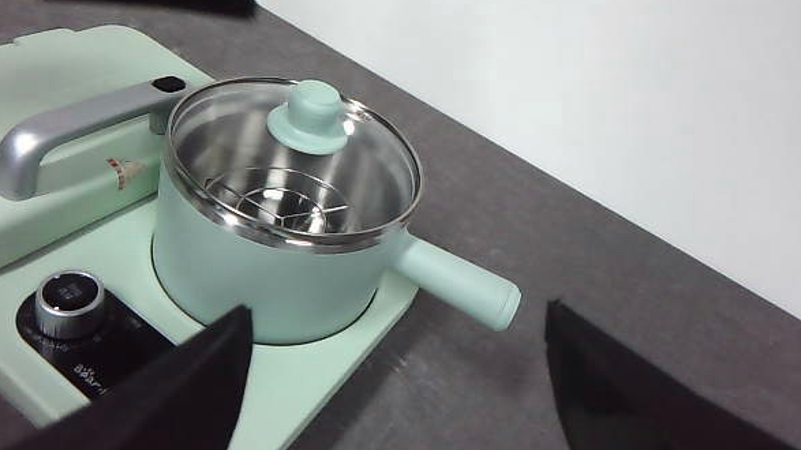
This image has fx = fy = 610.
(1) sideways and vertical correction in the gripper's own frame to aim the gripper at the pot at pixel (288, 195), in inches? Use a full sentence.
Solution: To center the pot at pixel (288, 195) on the tool axis, the gripper moves 3 in to the left and 4 in down.
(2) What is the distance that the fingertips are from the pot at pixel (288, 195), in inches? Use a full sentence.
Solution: The gap between the jaw tips and the pot at pixel (288, 195) is about 12 in.
